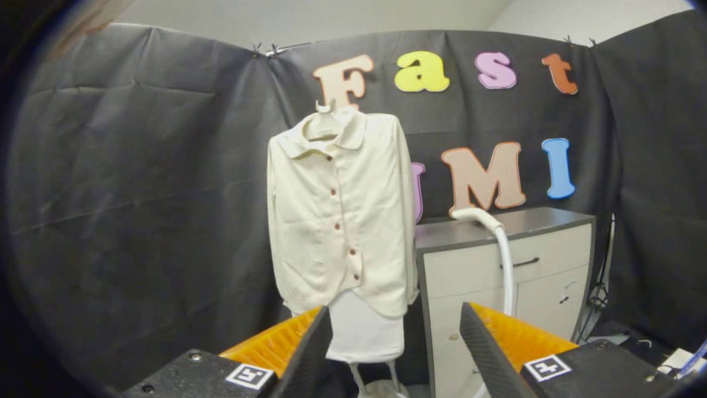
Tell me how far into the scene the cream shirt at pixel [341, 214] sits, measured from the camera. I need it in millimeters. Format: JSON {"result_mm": 680}
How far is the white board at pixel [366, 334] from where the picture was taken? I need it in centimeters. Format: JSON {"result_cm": 66.2}
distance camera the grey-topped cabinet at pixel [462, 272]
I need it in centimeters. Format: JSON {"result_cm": 59.7}
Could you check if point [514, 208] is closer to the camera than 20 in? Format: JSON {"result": false}
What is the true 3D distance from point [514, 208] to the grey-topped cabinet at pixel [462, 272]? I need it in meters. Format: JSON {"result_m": 0.562}
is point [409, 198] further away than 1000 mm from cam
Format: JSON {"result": false}
